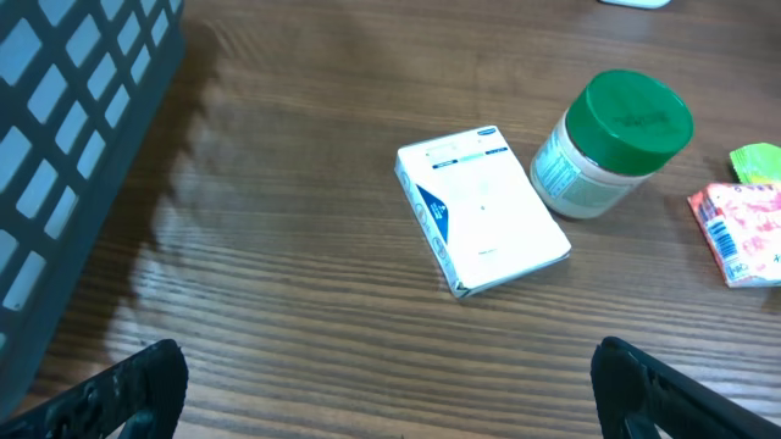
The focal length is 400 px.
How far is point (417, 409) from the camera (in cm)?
22.3
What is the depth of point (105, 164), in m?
0.233
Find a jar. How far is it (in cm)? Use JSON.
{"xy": [625, 127], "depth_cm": 22.6}
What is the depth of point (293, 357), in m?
0.229
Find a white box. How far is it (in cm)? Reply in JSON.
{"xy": [494, 235], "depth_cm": 25.3}
